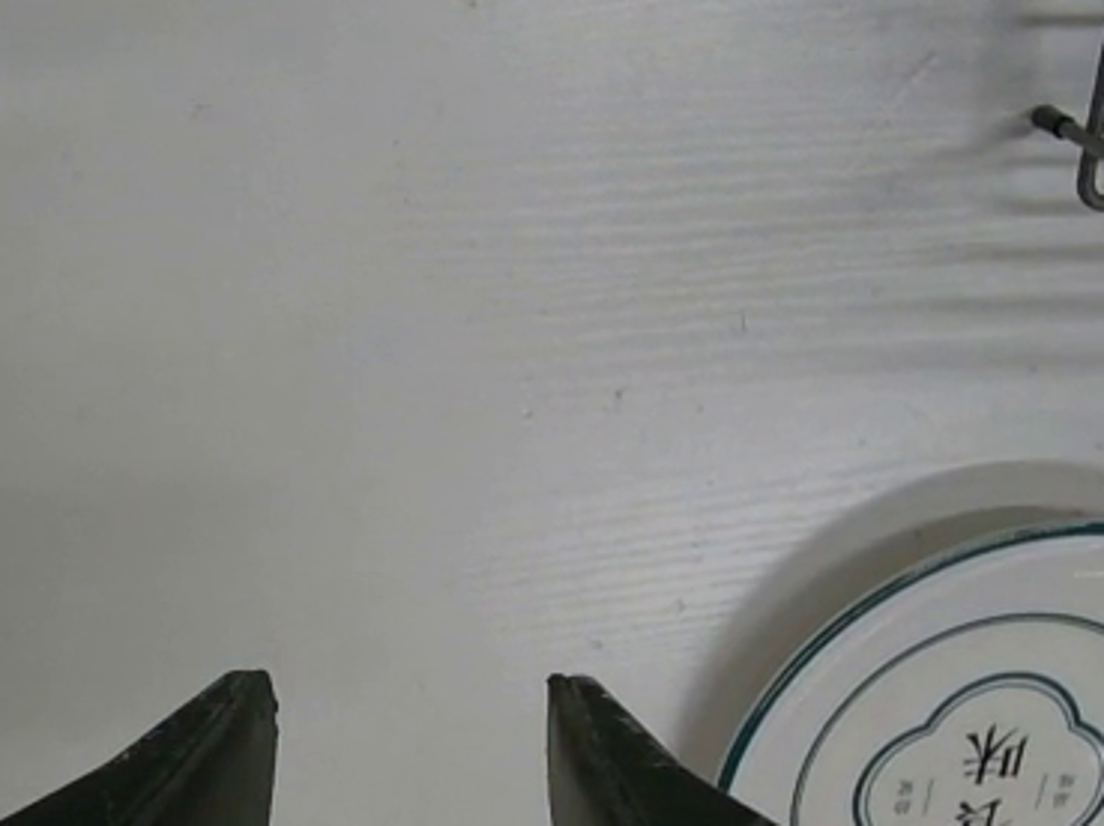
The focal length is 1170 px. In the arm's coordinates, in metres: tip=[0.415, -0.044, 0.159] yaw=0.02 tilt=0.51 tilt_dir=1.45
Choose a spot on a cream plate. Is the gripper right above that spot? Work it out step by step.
Cream plate: at (1069, 704)
Spot straight below the gripper: (375, 411)
Offset right in the picture ≈ 0.197 m
Offset up in the picture ≈ -0.090 m
Picture right, in the arm's axes = (cos(yaw), sin(yaw)) = (cos(0.02), sin(0.02)) = (1.000, 0.020)
Picture up, in the arm's axes = (-sin(yaw), cos(yaw)) = (-0.020, 1.000)
Move = offset right * picture right + offset up * picture up = 0.197 * (1.000, 0.020) + (-0.090) * (-0.020, 1.000) = (0.199, -0.086) m
New position = tip + move = (0.415, -0.044) + (0.199, -0.086) = (0.614, -0.130) m
Distance to move = sqrt(0.199^2 + (-0.086)^2) = 0.217 m
Lined up (within 0.02 m)? 0.217 >= 0.02, so no
